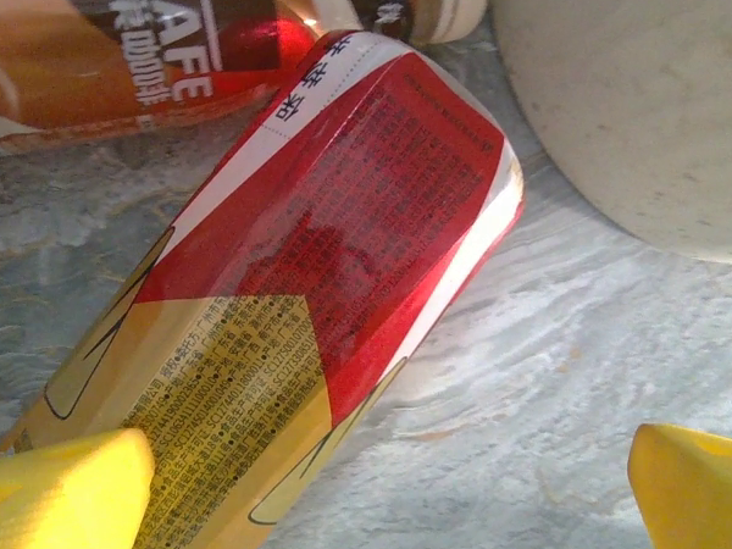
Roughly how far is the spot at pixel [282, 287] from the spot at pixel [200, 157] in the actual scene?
0.084 m
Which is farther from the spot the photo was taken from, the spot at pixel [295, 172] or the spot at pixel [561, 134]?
the spot at pixel [561, 134]
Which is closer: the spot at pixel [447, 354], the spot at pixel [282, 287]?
the spot at pixel [282, 287]
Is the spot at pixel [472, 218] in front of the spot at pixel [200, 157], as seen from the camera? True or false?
true
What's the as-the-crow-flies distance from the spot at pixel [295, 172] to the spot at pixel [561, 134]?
0.111 m
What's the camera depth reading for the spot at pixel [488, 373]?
0.177 m
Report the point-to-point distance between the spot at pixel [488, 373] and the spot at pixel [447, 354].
0.018 m
